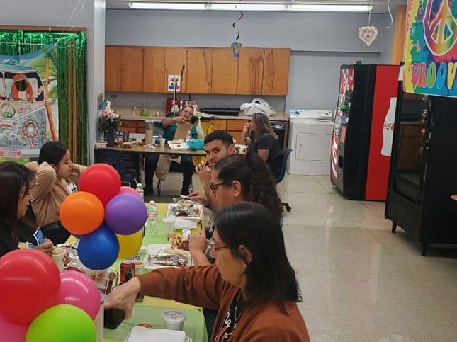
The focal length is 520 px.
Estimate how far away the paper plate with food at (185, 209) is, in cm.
410.9
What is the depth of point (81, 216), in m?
2.484
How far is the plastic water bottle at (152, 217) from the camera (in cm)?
394.5
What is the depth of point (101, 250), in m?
2.512
